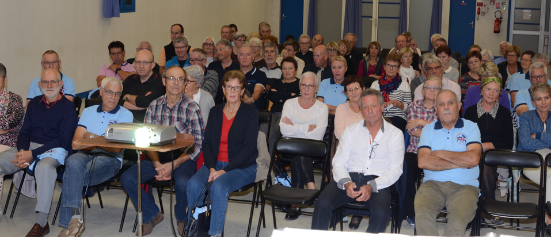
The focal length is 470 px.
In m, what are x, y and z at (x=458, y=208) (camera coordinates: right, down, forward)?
(1.14, 0.56, 2.92)

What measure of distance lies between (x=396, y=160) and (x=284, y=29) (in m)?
13.0

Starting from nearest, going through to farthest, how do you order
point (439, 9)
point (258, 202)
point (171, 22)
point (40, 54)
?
point (258, 202) → point (40, 54) → point (171, 22) → point (439, 9)

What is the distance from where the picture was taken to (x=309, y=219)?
3.85 metres

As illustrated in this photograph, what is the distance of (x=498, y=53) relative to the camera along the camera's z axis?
48.4 ft

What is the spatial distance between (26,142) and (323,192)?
2368 mm

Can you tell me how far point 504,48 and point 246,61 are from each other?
4516 millimetres

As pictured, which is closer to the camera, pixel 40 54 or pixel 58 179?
pixel 58 179

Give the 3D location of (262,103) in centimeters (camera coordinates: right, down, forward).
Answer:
(-15, -18, 543)

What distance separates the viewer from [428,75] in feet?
16.9

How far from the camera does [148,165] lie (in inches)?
139

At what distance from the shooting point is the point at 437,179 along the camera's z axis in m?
3.23

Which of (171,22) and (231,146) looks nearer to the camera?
(231,146)

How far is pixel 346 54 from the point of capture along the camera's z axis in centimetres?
776

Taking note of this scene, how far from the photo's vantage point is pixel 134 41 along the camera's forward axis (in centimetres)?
898

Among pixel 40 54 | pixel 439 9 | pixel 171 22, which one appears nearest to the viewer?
pixel 40 54

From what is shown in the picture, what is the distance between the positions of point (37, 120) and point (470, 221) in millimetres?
3272

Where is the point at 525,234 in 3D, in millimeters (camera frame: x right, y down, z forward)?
(1868, 867, 3514)

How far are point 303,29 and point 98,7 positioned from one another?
28.4 ft

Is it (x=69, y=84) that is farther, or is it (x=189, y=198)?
(x=69, y=84)

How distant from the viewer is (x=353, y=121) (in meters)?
3.93

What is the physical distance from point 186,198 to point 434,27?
1278cm

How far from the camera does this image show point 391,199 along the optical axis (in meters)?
3.20
